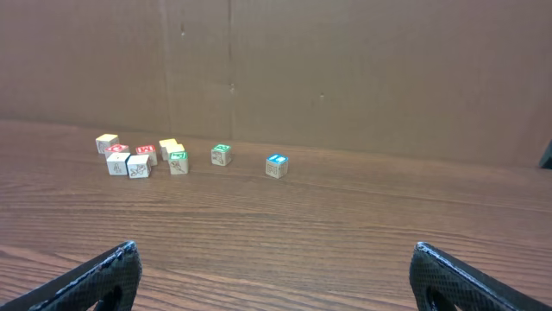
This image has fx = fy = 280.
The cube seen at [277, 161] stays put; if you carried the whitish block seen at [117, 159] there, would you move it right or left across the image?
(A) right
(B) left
(A)
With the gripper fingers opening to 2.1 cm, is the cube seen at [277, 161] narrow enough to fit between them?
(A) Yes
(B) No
(B)
